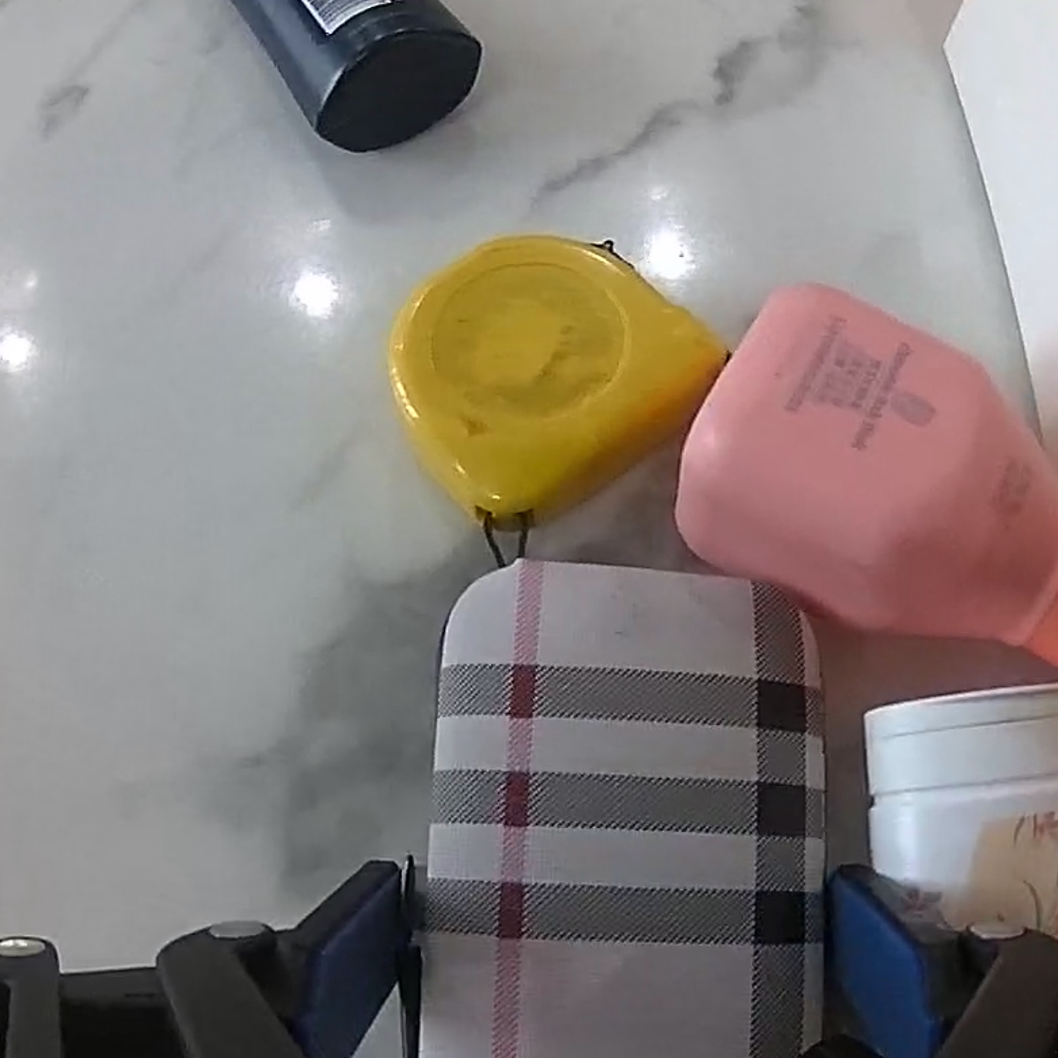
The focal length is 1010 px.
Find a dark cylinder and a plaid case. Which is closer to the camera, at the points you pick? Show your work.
Dark cylinder: at (370, 58), depth ≈ 18.3 cm
Plaid case: at (625, 846), depth ≈ 13.2 cm
Compare the depths: 13.2 < 18.3
Closer: plaid case
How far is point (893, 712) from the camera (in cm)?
14.3
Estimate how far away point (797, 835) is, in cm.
13.6
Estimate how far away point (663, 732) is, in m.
0.136
